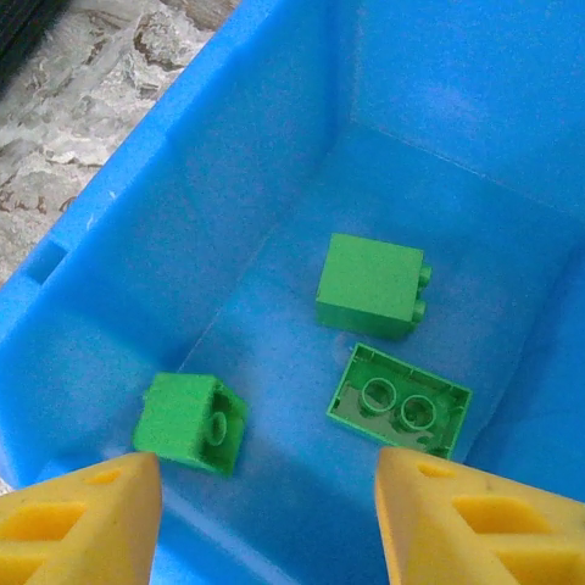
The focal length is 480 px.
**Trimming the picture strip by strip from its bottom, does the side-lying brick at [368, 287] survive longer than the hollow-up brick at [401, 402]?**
yes

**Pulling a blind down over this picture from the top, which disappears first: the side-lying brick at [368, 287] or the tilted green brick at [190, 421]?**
the side-lying brick

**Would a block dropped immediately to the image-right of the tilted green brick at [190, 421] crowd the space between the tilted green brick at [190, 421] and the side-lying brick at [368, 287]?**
yes

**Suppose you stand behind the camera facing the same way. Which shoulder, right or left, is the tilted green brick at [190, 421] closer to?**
left

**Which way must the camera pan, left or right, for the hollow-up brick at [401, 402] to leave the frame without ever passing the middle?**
left

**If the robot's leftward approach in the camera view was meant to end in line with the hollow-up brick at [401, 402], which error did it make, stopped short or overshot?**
overshot

